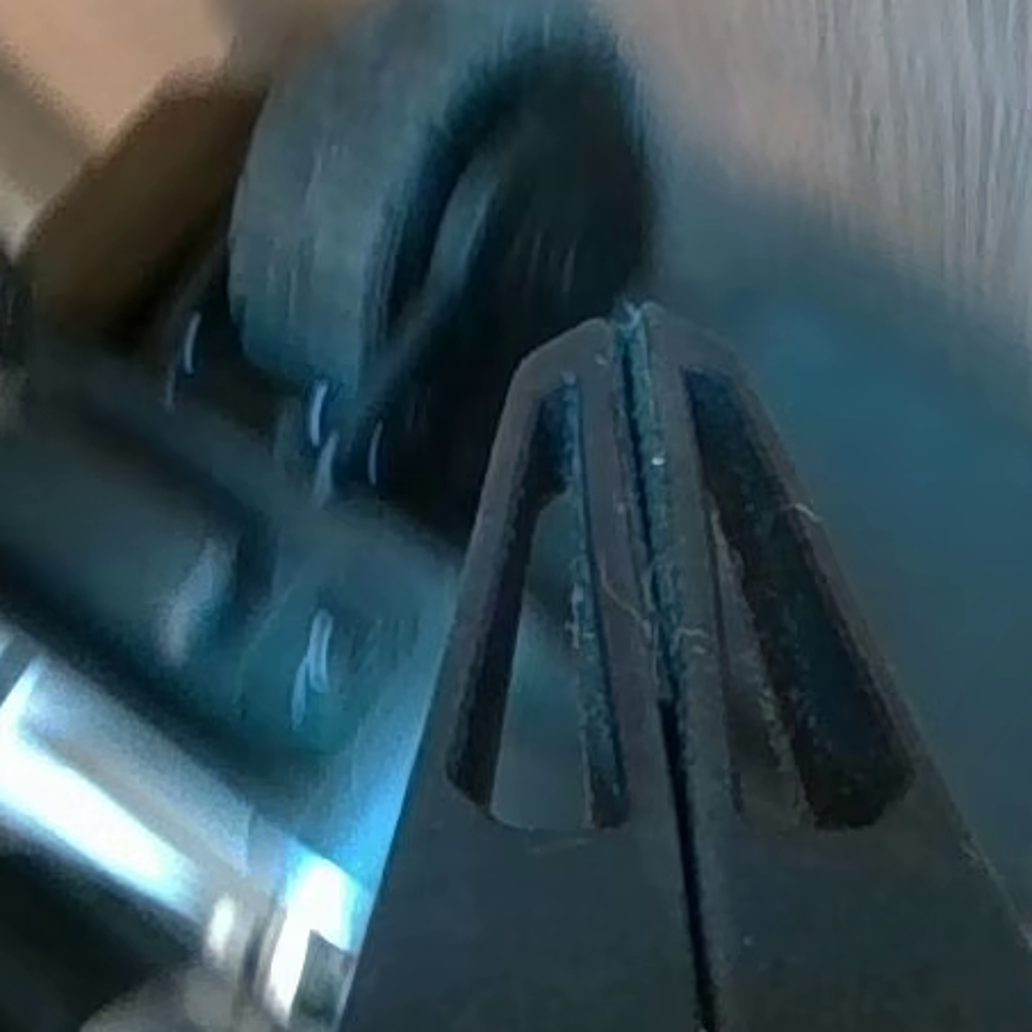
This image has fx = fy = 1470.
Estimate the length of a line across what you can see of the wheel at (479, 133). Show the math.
Actual span ~ 13.1 cm
Edges: (229, 261), (623, 61)
Apparent span = sqrt((623 - 229)**2 + (261 - 61)**2) = 442 px
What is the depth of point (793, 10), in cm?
37.5
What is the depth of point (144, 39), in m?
0.776
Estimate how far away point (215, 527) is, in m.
0.367
